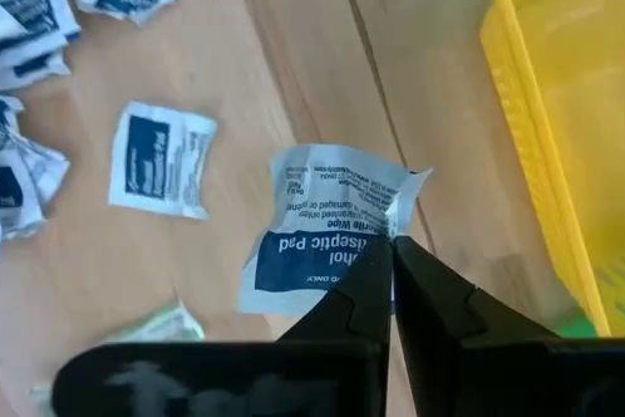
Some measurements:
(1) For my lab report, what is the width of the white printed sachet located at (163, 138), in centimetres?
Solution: 4.1 centimetres
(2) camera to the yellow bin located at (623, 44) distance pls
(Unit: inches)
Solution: Around 7.3 inches.
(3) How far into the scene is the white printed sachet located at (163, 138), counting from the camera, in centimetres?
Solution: It's roughly 18.3 centimetres from the lens.
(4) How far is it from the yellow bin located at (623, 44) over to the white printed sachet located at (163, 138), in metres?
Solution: Best guess: 0.212 metres.
